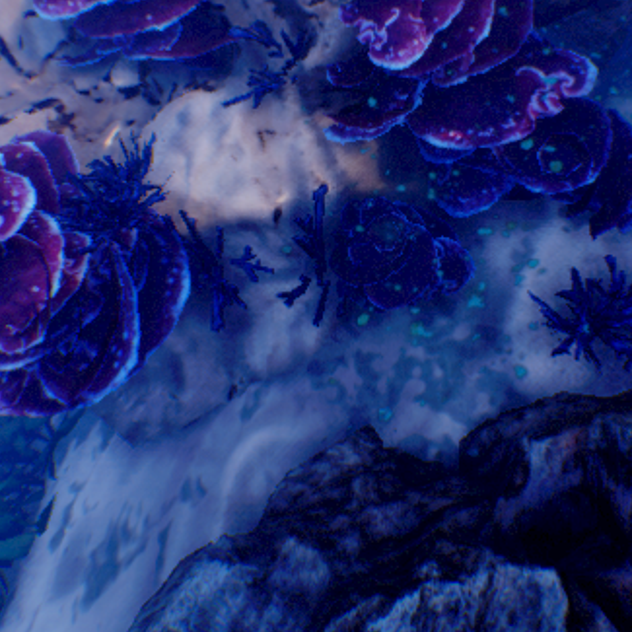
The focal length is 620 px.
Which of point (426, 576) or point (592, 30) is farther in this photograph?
point (592, 30)

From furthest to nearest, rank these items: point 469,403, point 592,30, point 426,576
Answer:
1. point 592,30
2. point 469,403
3. point 426,576

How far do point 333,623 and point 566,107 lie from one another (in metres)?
2.85

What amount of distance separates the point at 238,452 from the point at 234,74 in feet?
7.71

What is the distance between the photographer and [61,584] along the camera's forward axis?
4.39 metres

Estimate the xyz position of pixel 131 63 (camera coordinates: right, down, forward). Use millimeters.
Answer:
(-1271, -1766, 4230)

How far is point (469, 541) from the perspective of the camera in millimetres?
2592

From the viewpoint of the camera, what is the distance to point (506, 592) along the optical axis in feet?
7.49

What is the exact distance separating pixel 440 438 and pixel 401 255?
1.06 meters

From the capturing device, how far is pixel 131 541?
3994 mm

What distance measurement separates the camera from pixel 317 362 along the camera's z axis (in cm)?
378

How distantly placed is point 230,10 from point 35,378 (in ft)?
7.78

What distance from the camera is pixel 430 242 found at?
3.57 m

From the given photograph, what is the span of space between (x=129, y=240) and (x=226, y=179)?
70 cm

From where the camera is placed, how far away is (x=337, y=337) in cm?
379

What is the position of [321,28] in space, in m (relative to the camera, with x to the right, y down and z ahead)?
(0.03, -1.69, 3.44)

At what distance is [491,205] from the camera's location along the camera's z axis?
390cm

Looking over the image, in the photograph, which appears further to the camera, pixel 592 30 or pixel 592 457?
pixel 592 30

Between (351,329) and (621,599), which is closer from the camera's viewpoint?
(621,599)

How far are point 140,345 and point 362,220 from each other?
1444 millimetres

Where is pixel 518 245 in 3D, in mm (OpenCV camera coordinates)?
(1232, -431, 3644)

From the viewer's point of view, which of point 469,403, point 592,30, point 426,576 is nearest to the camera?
point 426,576

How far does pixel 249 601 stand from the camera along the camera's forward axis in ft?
9.35
